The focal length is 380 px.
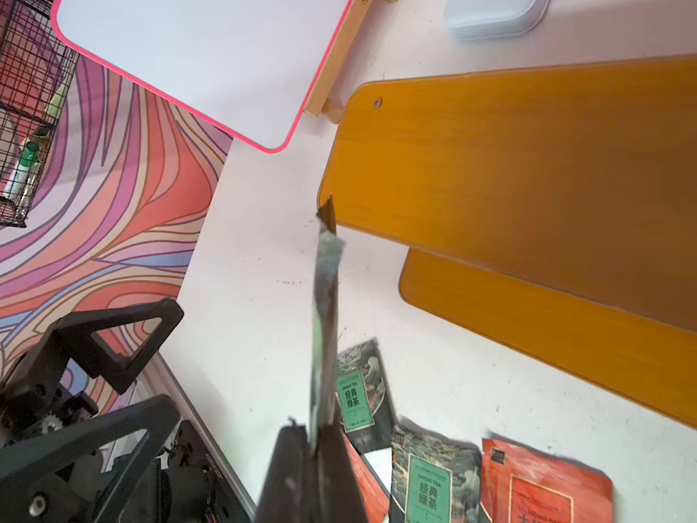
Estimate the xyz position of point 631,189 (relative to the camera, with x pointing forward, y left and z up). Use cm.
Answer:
(15.8, -11.0, 2.7)

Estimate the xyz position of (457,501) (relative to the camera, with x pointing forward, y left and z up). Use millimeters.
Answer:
(316, -82, -172)

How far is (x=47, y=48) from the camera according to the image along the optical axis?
461 millimetres

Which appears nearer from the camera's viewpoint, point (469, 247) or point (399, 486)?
point (469, 247)

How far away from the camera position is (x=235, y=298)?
56.4cm

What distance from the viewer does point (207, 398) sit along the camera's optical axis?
55.5 centimetres

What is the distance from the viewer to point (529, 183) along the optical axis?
18.0 centimetres

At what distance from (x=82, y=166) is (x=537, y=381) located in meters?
0.65

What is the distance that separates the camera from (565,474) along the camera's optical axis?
0.909ft

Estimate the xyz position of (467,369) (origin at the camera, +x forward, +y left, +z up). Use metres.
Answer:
(0.335, -0.097, -0.083)

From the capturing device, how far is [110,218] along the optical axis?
60.8 cm

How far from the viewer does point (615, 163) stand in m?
0.16

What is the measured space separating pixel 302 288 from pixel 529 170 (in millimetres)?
336

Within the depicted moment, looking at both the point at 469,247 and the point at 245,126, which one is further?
the point at 245,126

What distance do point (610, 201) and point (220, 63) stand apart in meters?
0.41

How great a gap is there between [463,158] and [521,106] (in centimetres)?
3.4

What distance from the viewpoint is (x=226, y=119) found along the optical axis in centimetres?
43.5

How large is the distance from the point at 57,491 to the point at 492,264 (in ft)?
0.74

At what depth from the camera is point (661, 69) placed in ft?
0.51

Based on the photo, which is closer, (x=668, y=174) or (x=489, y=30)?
(x=668, y=174)

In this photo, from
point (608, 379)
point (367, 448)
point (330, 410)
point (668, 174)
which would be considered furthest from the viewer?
point (367, 448)

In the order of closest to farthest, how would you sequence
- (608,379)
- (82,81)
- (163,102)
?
(608,379) < (82,81) < (163,102)

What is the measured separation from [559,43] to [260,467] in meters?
0.51
